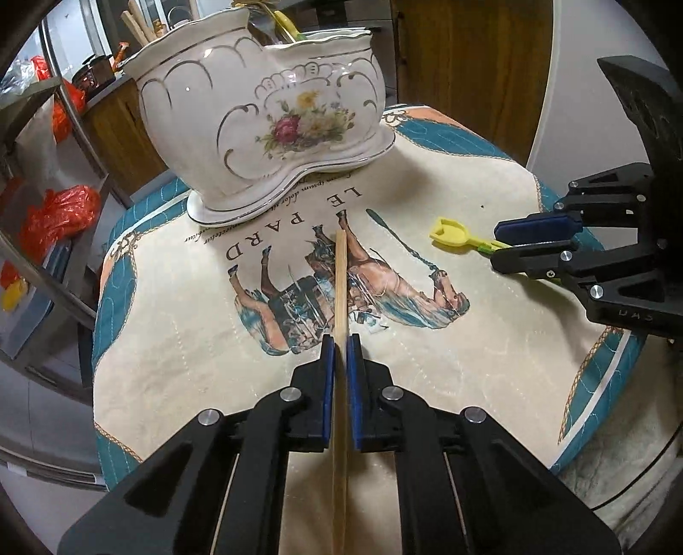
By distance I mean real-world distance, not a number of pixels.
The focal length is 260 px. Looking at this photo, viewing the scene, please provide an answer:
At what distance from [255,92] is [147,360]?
17.8 cm

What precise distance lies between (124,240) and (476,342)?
0.307 metres

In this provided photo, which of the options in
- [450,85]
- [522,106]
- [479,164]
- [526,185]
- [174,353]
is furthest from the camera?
[450,85]

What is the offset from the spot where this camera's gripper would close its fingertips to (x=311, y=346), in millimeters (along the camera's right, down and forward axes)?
(-14, -1, 1)

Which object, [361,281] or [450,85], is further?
[450,85]

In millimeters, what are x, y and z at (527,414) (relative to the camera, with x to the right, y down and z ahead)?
(94, 67, 93)

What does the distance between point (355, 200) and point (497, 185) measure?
0.403 ft

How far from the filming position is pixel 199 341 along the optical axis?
0.140 metres

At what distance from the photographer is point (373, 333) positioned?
0.428 ft

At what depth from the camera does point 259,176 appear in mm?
160

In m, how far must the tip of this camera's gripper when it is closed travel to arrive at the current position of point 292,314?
0.033

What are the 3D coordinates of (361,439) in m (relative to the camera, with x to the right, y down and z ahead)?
(0.007, 0.047, 0.067)

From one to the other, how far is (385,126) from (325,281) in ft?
0.516

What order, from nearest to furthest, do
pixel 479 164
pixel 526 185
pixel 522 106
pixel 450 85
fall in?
pixel 526 185, pixel 479 164, pixel 522 106, pixel 450 85

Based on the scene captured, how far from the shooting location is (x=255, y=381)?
123mm

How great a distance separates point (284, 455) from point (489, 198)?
0.681 feet

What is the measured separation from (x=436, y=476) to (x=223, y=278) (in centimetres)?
16.3

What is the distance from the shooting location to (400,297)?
0.459ft

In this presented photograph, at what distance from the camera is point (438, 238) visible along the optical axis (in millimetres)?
154

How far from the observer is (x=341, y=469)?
95mm

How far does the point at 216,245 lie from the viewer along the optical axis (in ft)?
0.602

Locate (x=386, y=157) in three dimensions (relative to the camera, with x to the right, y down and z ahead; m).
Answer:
(0.044, -0.111, 0.219)

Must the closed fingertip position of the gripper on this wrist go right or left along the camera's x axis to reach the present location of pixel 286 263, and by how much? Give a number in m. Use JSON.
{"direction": "left", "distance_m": 0.032}

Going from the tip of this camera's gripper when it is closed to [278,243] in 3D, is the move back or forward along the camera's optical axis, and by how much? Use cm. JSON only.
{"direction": "forward", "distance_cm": 4.2}

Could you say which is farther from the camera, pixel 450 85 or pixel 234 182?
pixel 450 85

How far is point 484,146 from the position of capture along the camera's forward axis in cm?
21.6
